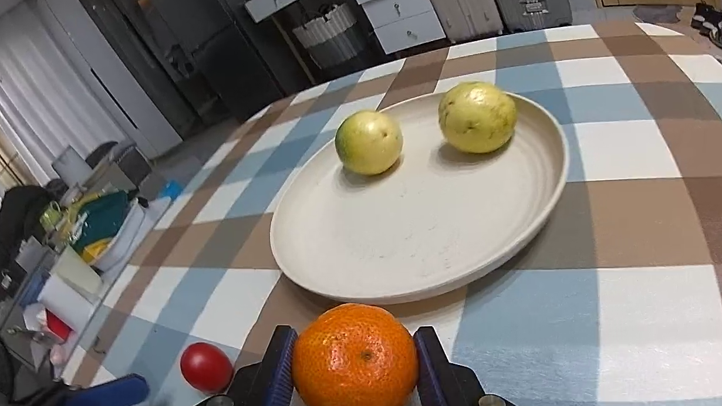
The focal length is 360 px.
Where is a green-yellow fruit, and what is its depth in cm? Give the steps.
Location: (368, 142)
Opposite edges: (337, 153), (401, 132)
Size in the image = sqrt((401 - 337)^2 + (153 - 132)^2) = 67 px
Physical size: about 4.3 cm
Distance from the camera = focal length * physical size / size in the image = 360 * 4.3 / 67 = 23.1 cm
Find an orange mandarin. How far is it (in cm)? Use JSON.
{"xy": [356, 372], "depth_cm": 9.4}
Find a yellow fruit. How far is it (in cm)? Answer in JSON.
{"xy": [478, 117], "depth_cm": 17.8}
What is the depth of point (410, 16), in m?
1.438
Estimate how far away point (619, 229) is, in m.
0.130
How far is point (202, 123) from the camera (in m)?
2.460
